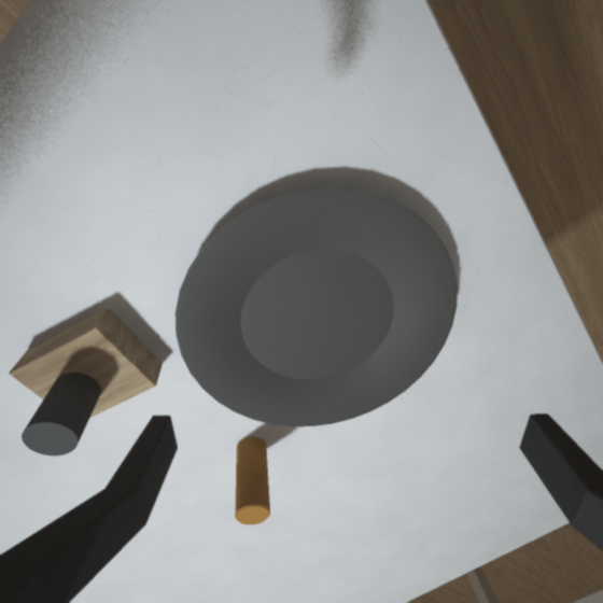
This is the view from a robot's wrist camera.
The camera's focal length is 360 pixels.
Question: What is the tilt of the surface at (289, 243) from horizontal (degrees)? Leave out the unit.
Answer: 20

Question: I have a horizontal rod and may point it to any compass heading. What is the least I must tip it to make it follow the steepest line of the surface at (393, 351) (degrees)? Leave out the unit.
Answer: 20

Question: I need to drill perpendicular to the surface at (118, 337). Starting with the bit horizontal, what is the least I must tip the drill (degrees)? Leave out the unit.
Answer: 0

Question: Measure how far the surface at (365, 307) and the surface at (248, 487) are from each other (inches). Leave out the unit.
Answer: 7.1

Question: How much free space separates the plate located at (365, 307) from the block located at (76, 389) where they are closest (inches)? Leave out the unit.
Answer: 0.9

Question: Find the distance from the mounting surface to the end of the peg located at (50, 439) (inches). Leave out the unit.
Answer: 1.7

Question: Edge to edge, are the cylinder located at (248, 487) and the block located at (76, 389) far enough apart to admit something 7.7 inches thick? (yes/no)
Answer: no

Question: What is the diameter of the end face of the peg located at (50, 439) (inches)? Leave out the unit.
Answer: 1.2

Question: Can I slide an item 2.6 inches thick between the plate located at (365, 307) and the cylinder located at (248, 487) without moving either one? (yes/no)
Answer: no

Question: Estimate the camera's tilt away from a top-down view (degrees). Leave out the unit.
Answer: 32

